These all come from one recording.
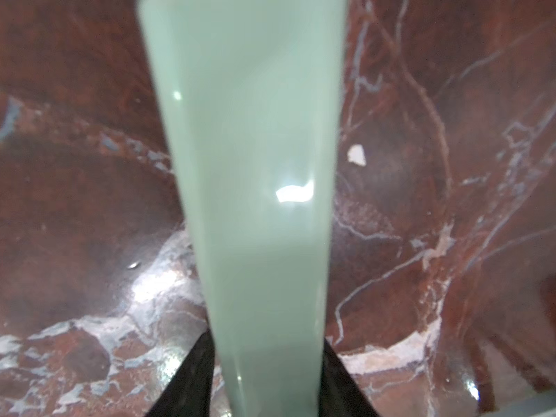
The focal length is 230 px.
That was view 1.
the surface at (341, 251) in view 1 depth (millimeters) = 91
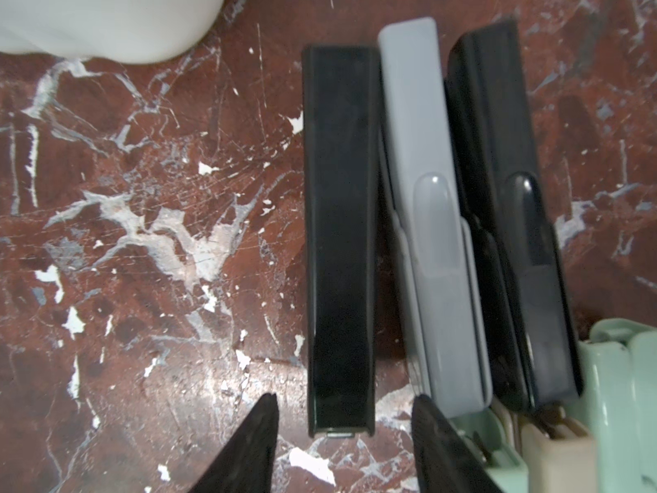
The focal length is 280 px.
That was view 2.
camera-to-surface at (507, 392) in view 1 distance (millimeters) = 146
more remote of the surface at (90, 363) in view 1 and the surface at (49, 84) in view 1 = surface at (90, 363) in view 1
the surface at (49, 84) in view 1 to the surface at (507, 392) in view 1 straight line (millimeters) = 249
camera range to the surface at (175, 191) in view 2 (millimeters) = 135
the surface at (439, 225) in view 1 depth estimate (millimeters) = 94
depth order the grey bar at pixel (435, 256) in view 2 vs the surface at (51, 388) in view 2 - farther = surface at (51, 388) in view 2
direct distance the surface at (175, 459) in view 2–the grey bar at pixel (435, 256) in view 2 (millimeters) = 157
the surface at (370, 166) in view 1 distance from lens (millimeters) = 80
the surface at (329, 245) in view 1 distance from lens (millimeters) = 89
